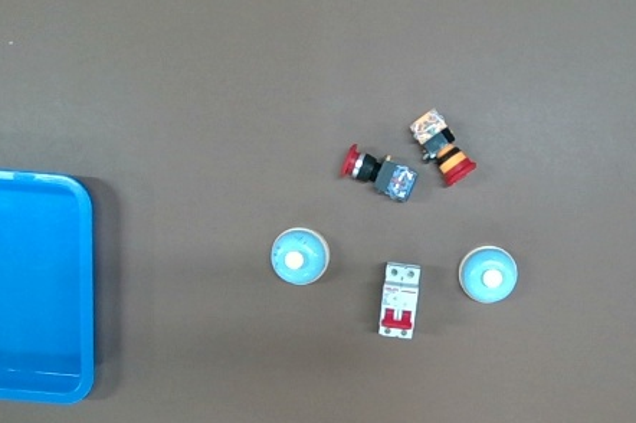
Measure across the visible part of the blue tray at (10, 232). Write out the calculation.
Physical span ≈ 26.0 cm
Edges: (12, 171), (12, 399)
Span in pixels = 399 − 171 = 228 px
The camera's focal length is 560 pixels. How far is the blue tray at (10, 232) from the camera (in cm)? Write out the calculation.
Depth = focal length × physical span / span in pixels = 560 × 26.0 / 228 = 63.9 cm
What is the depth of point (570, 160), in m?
0.604
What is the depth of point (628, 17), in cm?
57.9
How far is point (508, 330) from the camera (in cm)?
63.4
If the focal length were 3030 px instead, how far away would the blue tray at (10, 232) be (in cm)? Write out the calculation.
Depth = focal length × physical span / span in pixels = 3030 × 26.0 / 228 = 345.5 cm
